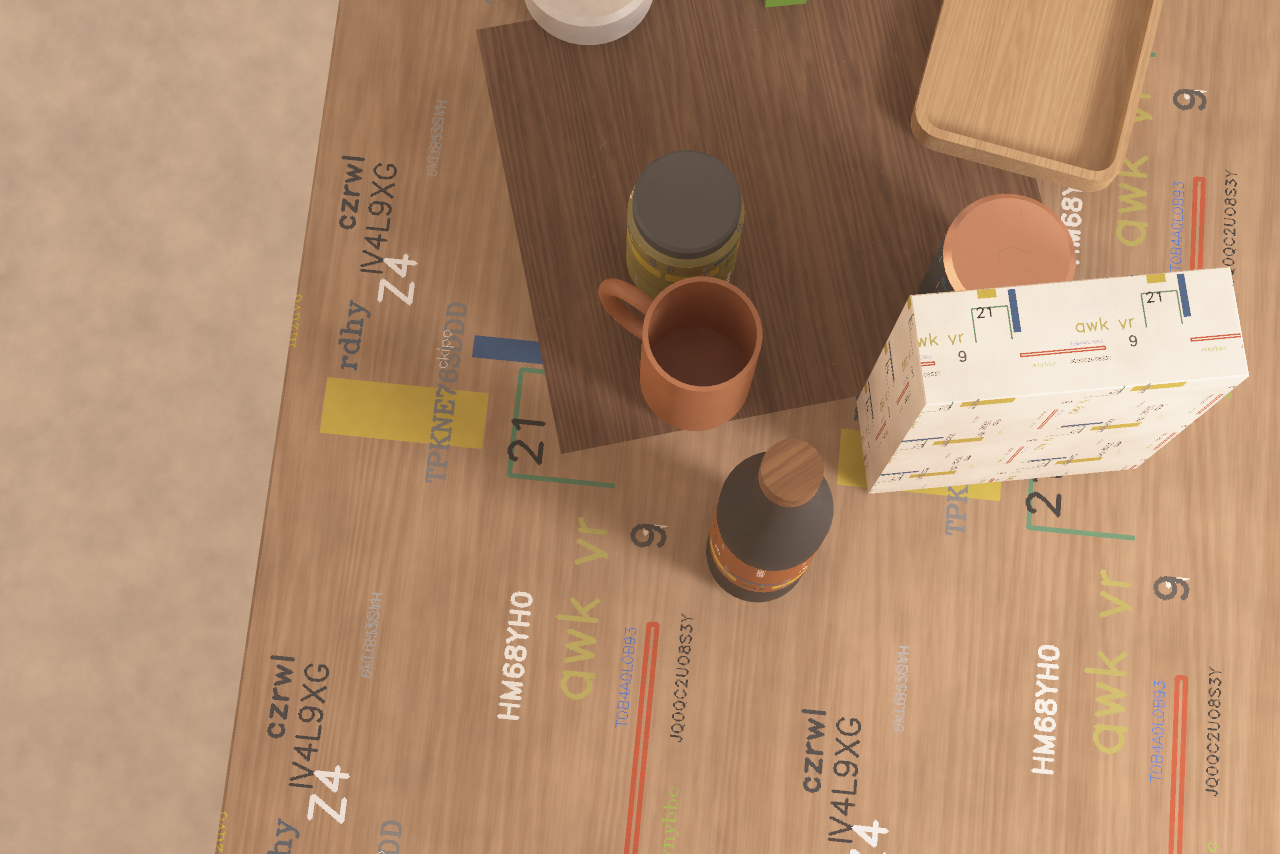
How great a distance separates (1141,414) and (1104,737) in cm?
21.7

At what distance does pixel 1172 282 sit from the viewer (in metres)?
0.988

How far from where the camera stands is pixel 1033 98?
4.064ft

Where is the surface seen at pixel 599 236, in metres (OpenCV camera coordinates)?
(-0.025, -0.116, 1.217)

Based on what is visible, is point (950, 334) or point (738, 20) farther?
point (738, 20)

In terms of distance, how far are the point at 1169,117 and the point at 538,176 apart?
39.4 cm

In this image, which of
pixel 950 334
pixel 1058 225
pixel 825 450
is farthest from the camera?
pixel 825 450

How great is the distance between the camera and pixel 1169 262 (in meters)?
1.219

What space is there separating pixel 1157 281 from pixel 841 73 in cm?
32.4

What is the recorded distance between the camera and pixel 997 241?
1104mm

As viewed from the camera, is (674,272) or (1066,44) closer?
(674,272)

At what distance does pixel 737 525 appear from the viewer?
3.353ft

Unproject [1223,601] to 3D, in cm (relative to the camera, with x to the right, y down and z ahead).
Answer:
(34.3, 10.3, 117.1)

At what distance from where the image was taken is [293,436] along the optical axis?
3.888 feet

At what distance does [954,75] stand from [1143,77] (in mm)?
115

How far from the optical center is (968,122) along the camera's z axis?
1.234 m

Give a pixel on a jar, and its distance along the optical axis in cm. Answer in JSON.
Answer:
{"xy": [683, 221], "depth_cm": 110.8}

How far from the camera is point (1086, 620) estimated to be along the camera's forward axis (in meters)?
1.167

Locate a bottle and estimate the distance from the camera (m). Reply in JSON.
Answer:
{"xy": [769, 521], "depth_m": 0.999}
